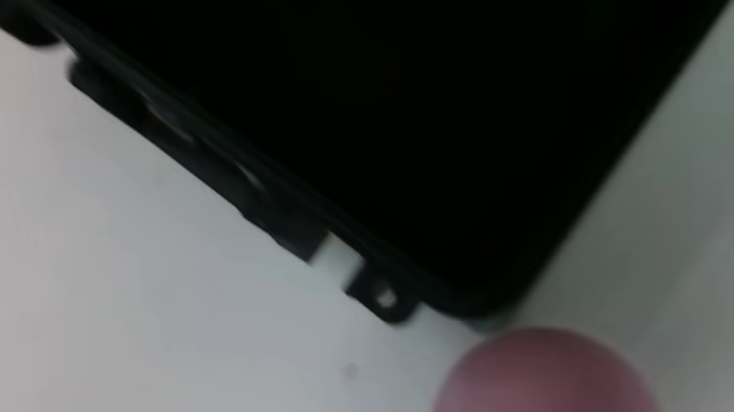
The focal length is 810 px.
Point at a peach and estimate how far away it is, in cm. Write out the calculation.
Pixel: (545, 393)
Edge pixels: (443, 386), (647, 386)
Span in the image = 647 - 443 = 204 px
Actual span ≈ 6.8 cm
Depth = focal length × actual span / span in the image = 810 × 6.8 / 204 = 27.0 cm
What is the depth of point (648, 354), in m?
0.277
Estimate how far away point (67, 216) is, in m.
0.370
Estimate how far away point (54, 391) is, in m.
0.344
